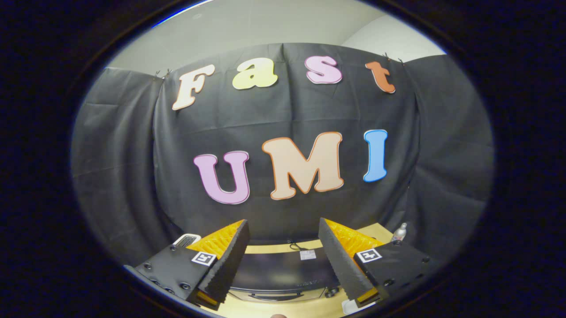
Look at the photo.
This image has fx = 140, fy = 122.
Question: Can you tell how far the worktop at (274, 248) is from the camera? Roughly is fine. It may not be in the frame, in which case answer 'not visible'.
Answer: around 67 centimeters

